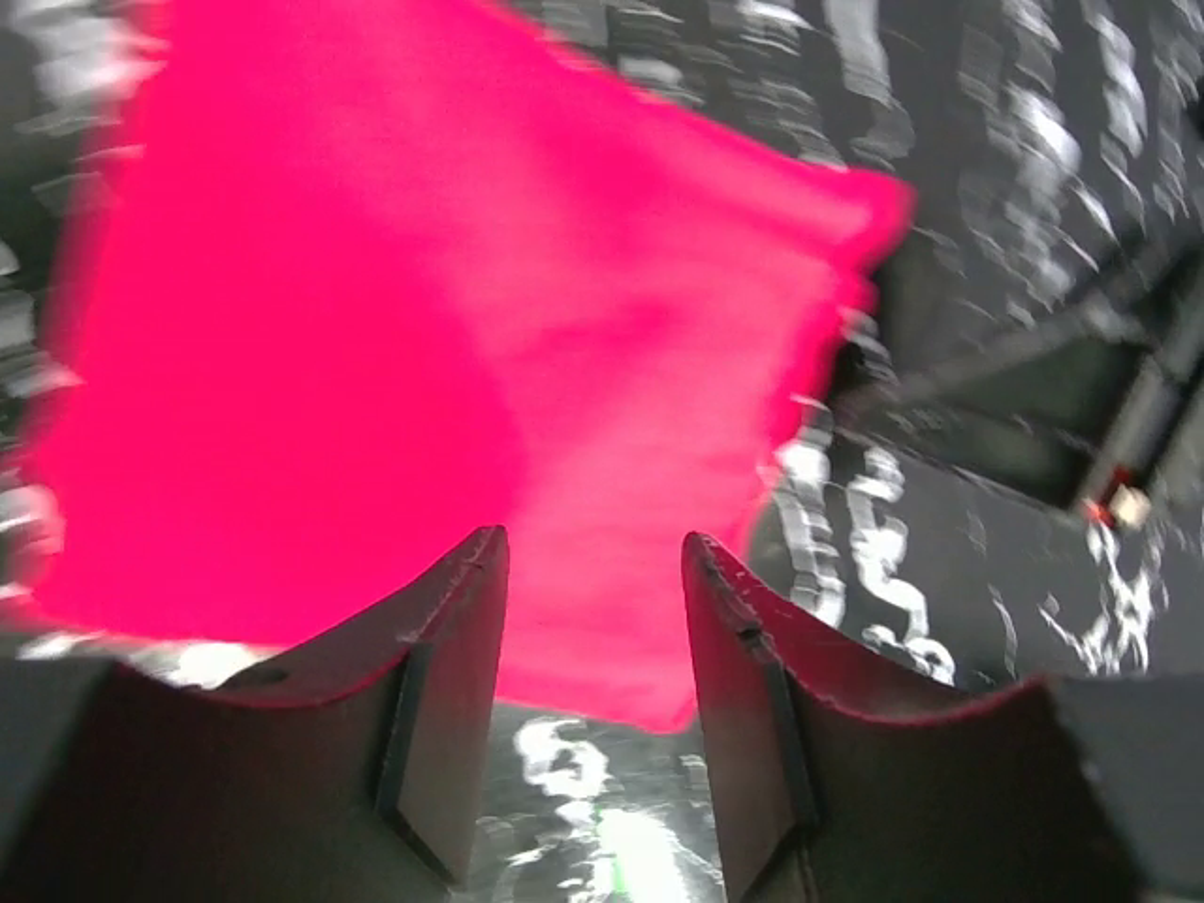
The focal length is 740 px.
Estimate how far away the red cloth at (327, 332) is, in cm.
24.2
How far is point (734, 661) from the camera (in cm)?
10.0
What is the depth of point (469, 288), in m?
0.230
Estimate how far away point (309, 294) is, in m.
0.219
